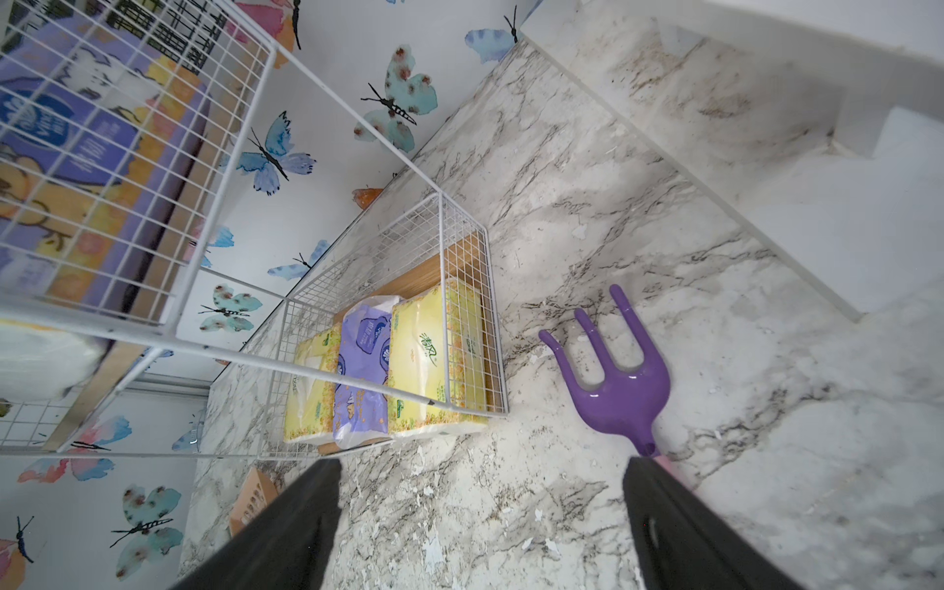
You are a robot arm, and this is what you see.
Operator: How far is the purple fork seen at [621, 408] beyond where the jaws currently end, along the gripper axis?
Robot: 4.4 inches
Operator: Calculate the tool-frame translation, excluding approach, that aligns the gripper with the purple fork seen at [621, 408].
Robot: right 4.0 inches, down 3.3 inches
